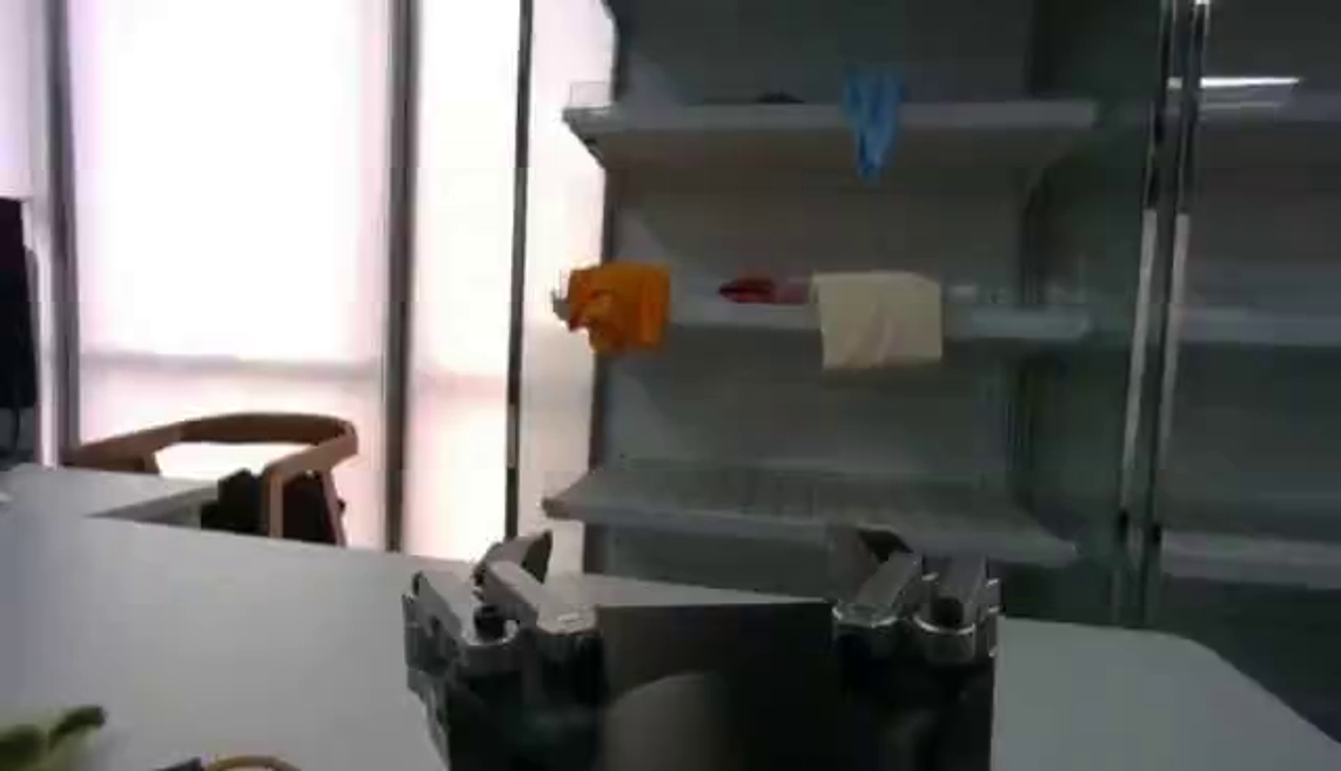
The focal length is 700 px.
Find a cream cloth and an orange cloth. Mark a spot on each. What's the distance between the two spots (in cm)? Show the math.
Cream cloth: pixel (883, 321), depth ≈ 112.7 cm
Orange cloth: pixel (621, 290), depth ≈ 119.3 cm
Difference across the image ≈ 43.5 cm
Depth difference = 119.3 − 112.7 = 6.6 cm
Distance = √(difference across the image² + depth difference²) = √(43.5² + 6.6²) = 44.0 cm
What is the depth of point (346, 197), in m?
2.000
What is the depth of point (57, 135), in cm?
214.3
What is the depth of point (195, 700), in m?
0.431
